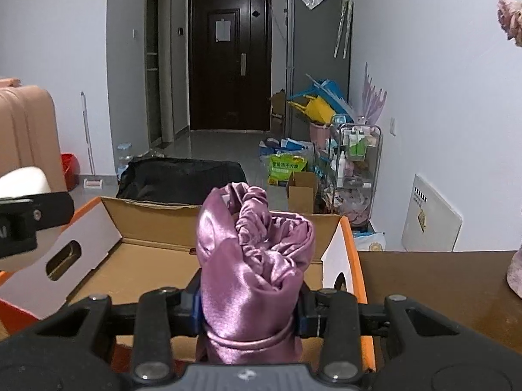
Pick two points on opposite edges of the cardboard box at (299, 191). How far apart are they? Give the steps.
Actual span: about 18.0 cm
Edges: (286, 190), (315, 194)
Apparent span = sqrt((315 - 286)^2 + (194 - 190)^2) = 29 px
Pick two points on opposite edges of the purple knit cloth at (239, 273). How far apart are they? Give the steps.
Actual span: about 3.5 cm
Edges: (202, 273), (303, 273)
Apparent span = 303 - 202 = 101 px
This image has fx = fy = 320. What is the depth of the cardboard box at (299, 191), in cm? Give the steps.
Depth = focal length * actual span / apparent span = 320 * 18.0 / 29 = 198.6 cm
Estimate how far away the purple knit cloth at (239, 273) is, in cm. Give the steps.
Depth = focal length * actual span / apparent span = 320 * 3.5 / 101 = 11.1 cm
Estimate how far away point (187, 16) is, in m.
3.941
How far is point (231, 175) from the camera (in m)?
1.066
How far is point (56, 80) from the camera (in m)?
2.277
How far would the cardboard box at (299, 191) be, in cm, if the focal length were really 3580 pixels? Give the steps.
Depth = focal length * actual span / apparent span = 3580 * 18.0 / 29 = 2222.1 cm
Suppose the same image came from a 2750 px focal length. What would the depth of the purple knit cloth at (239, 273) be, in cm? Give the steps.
Depth = focal length * actual span / apparent span = 2750 * 3.5 / 101 = 95.3 cm
